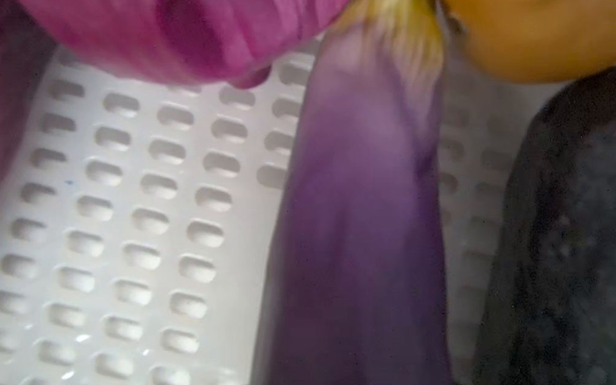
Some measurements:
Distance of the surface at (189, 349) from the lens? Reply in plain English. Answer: I'd estimate 11.5 cm.
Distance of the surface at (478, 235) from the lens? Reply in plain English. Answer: I'd estimate 10.8 cm.
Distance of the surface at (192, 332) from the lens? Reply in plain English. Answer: I'd estimate 11.5 cm.
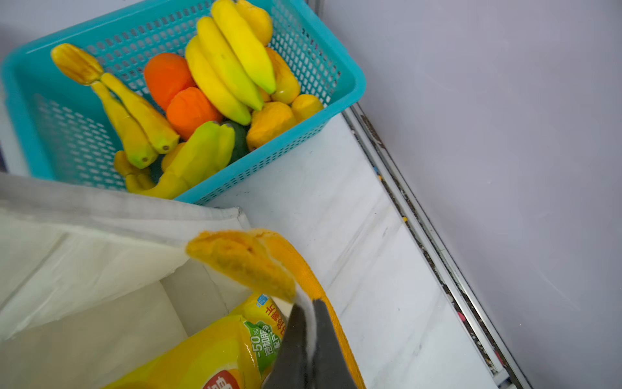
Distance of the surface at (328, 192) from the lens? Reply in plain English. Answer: I'd estimate 33.6 cm.
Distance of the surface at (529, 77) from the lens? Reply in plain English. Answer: I'd estimate 19.3 cm.
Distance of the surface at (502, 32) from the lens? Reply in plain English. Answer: I'd estimate 19.7 cm.
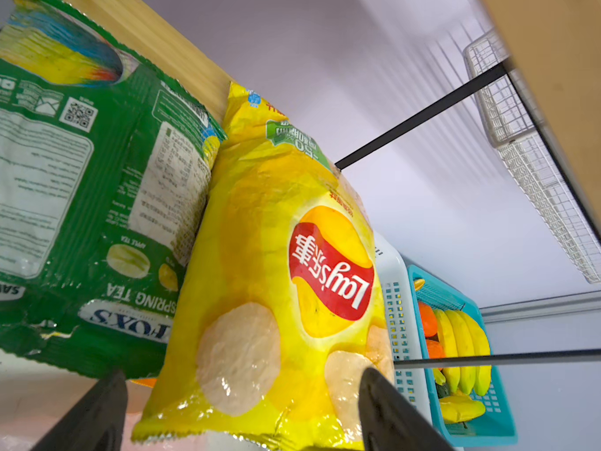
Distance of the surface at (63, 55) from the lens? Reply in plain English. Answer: I'd estimate 11.5 cm.
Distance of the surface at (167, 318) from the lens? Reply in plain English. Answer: I'd estimate 13.0 cm.
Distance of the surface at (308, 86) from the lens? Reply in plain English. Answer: I'd estimate 42.6 cm.
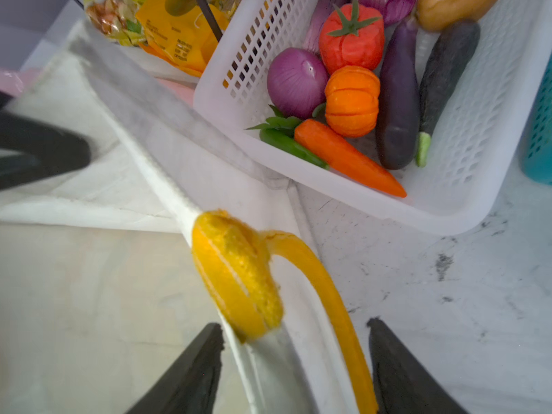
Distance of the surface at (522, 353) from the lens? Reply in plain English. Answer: I'd estimate 21.4 cm.
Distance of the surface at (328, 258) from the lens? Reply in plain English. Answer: I'd estimate 27.1 cm.
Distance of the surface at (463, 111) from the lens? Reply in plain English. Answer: I'd estimate 21.8 cm.
